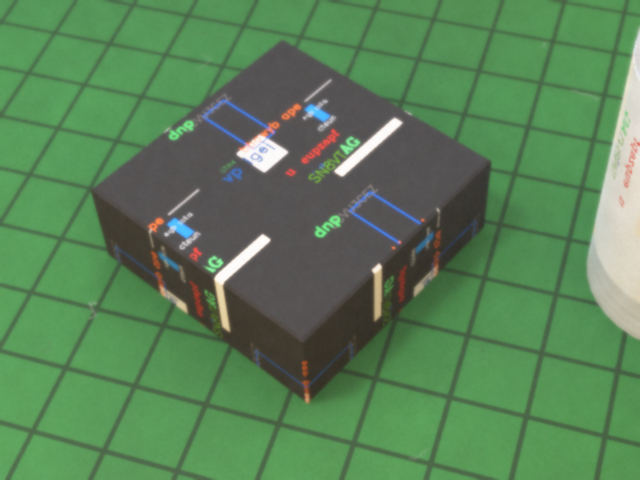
* **the box at (294, 214) camera depth (millimetres):** 318
* **true width of the box at (294, 214) (millimetres):** 81
